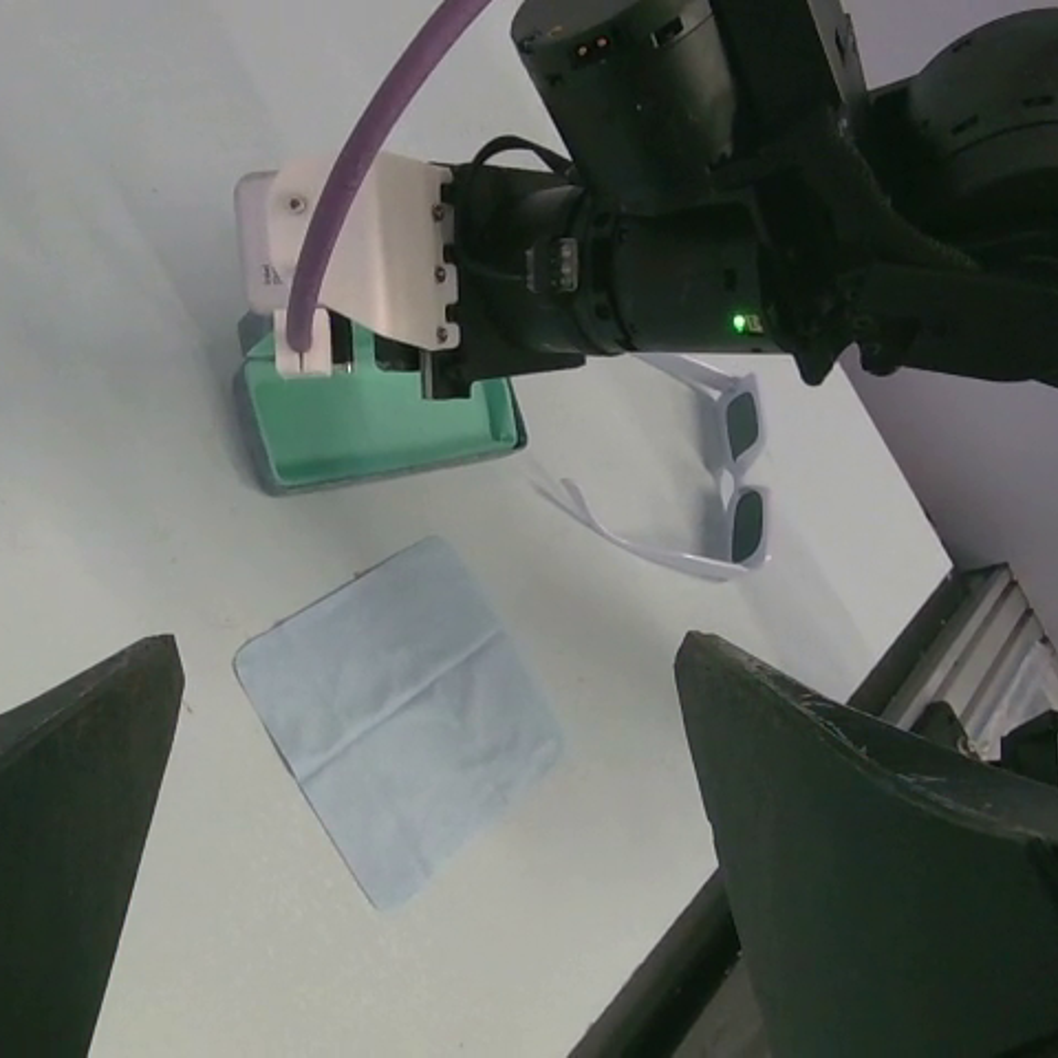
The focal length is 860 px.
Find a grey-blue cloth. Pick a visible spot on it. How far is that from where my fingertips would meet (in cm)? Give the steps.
Where the fingertips would meet: pixel (424, 638), depth ≈ 14.9 cm
Grey-blue cloth: pixel (406, 715), depth ≈ 41.5 cm
Ahead = object depth - fingertip depth = 41.5 - 14.9 = 26.6 cm
Right of the fingertips ≈ -1.2 cm
Down from the fingertips ≈ 6.9 cm
Straight-line distance = √(ahead² + right² + down²) = √(26.6² + (-1.2)² + 6.9²) = 27.5 cm
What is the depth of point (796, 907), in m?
0.102
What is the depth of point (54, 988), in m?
0.101
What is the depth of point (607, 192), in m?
0.240
